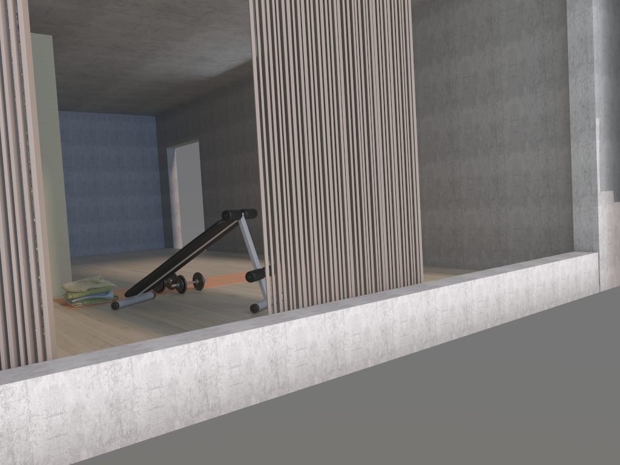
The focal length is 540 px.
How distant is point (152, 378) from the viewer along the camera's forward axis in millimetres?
1939

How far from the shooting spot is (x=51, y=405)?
5.67ft

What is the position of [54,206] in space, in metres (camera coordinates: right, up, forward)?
(-2.47, 0.25, 5.20)

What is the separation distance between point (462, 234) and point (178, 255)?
9.52 ft

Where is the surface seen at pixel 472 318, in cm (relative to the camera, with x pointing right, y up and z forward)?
(95, -50, 313)

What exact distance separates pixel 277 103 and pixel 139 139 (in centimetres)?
924

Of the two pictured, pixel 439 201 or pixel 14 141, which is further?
pixel 439 201

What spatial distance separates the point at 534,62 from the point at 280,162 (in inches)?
128

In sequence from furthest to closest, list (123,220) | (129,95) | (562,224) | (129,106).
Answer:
(123,220) > (129,106) > (129,95) > (562,224)

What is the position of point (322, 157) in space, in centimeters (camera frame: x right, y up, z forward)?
(6, 38, 272)

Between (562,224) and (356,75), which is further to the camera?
(562,224)

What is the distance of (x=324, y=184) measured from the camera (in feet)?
8.93

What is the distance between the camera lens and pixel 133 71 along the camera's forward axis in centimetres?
759

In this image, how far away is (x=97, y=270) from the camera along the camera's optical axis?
7.48 meters

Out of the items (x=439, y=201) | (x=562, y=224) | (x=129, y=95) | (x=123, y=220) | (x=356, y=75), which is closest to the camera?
(x=356, y=75)

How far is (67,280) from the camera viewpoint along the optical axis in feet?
17.3

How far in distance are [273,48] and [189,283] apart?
2960 millimetres

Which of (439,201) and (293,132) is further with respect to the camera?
(439,201)

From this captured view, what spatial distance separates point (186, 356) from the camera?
2.02 metres

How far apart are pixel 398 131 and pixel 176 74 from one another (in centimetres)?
572

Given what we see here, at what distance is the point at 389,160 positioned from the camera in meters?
2.99

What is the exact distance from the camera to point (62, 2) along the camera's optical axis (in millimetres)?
5010

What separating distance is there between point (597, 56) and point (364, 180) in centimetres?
248
